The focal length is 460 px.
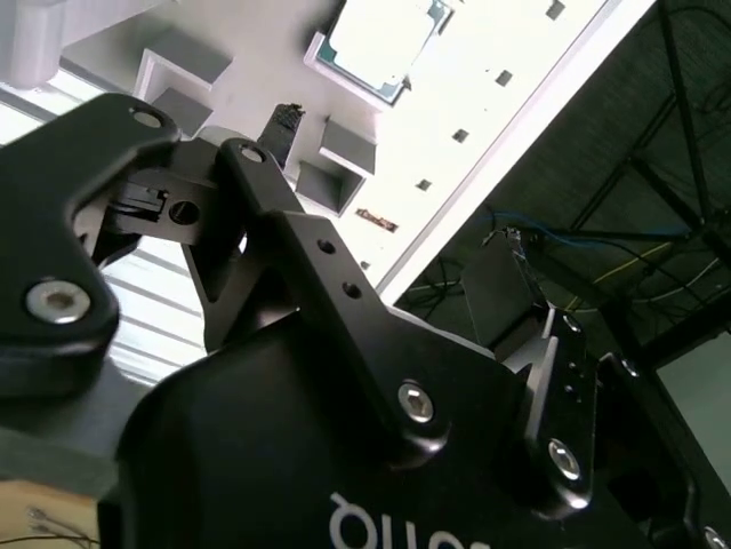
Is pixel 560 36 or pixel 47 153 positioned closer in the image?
pixel 47 153

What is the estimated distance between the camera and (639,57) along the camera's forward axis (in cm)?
99.0

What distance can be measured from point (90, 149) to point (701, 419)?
1331 mm

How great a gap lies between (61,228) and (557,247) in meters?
1.39

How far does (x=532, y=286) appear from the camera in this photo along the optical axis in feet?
0.44

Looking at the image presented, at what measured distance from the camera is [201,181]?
0.10m

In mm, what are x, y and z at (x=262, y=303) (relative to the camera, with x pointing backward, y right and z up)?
(-97, -21, -7)

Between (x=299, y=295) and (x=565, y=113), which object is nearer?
(x=299, y=295)

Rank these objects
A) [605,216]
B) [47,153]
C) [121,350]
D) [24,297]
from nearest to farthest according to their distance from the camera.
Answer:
[24,297], [47,153], [121,350], [605,216]

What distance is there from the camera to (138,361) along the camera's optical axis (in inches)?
17.06

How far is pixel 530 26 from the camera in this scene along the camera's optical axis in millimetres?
238

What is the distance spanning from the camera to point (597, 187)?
1195mm

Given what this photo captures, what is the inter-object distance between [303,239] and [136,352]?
1.314 ft

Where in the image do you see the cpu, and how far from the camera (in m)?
(377,41), 0.226 m

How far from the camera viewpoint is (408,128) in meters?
0.27

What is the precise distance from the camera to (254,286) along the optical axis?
95 millimetres

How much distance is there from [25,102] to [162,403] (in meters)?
0.30

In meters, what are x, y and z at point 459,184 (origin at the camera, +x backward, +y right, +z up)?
(-0.301, 0.064, 0.058)
